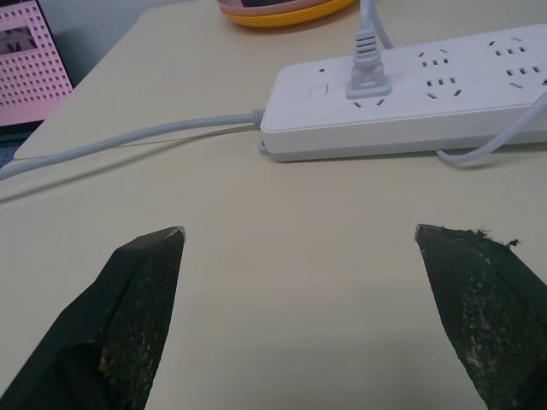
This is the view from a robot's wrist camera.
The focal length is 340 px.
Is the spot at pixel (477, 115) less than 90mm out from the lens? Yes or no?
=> No.
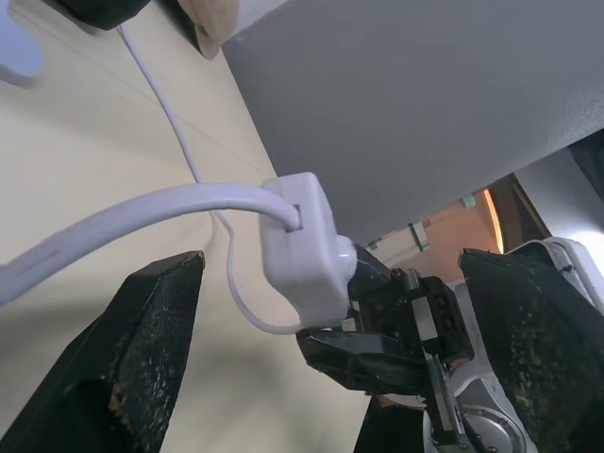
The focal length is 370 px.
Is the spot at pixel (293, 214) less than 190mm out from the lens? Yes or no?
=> Yes.
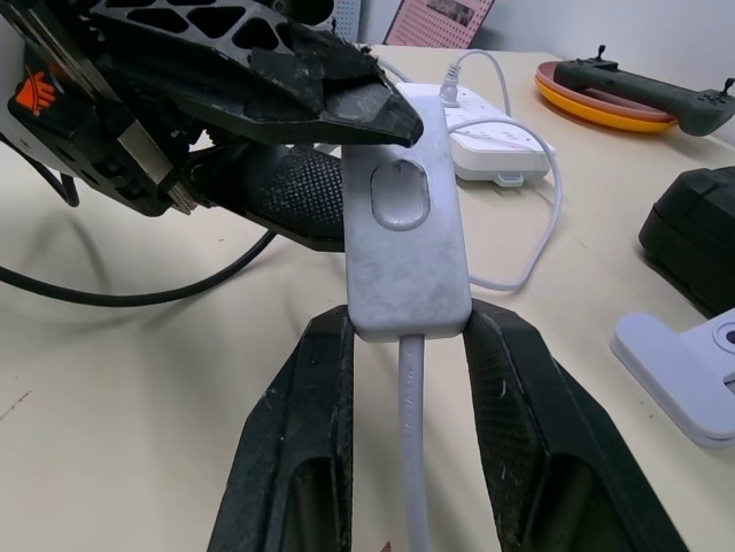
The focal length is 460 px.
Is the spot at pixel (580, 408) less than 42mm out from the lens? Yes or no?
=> No.
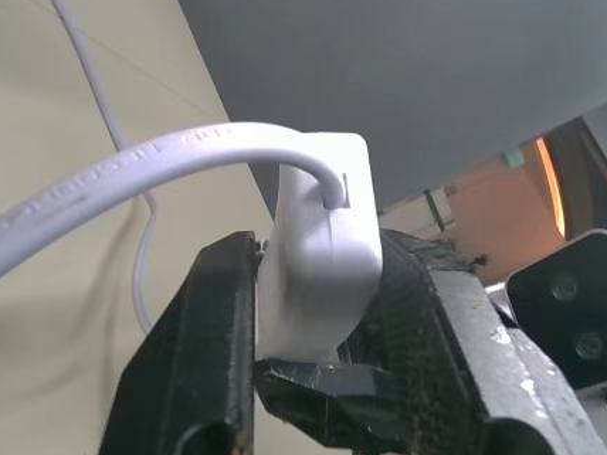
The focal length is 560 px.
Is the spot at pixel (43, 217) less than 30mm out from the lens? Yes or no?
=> No.
